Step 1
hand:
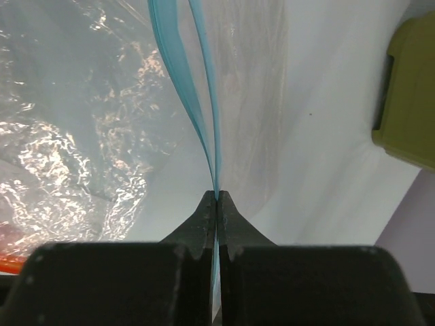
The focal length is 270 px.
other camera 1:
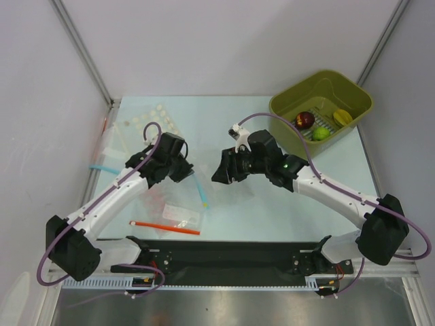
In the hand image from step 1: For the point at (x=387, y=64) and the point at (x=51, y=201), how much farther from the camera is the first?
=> The range offset of the point at (x=387, y=64) beyond the point at (x=51, y=201) is 18 cm.
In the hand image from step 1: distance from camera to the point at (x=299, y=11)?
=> The depth at the point at (x=299, y=11) is 31 cm.
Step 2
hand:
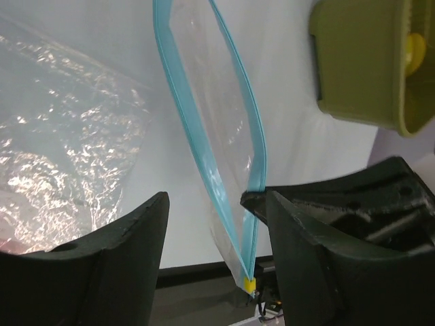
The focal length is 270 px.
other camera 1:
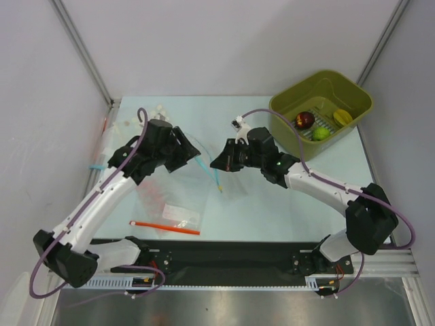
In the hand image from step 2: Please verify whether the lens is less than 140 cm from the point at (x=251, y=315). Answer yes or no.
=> yes
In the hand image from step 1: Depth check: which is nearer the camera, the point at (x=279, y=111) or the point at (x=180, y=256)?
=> Comparing the point at (x=279, y=111) and the point at (x=180, y=256), the smaller distance from the camera belongs to the point at (x=180, y=256).
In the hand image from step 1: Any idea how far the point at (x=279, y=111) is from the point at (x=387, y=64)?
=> The point at (x=387, y=64) lies at a distance from the point at (x=279, y=111) of about 23 cm.
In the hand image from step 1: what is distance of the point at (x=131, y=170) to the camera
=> In camera coordinates, the point at (x=131, y=170) has a depth of 28 cm.
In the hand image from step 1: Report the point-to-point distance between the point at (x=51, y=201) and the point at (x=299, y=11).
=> From the point at (x=51, y=201) to the point at (x=299, y=11) it is 34 cm.
